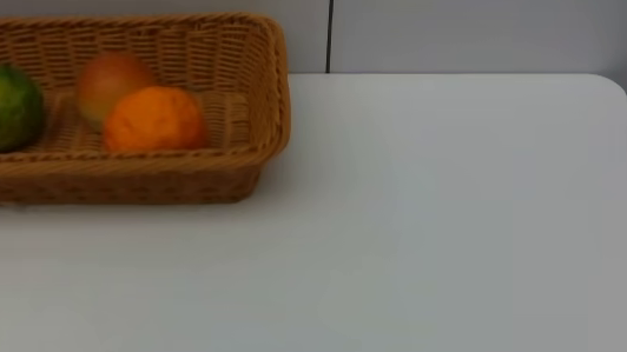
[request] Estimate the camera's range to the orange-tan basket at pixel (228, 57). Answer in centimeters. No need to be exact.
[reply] 61 centimeters, roughly.
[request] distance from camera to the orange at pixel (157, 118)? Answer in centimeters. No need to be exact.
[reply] The depth is 50 centimeters.
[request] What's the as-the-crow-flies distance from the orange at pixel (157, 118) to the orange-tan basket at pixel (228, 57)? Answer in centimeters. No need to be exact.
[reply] Approximately 14 centimeters.
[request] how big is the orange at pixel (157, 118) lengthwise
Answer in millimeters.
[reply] Around 69 millimeters, longest side.
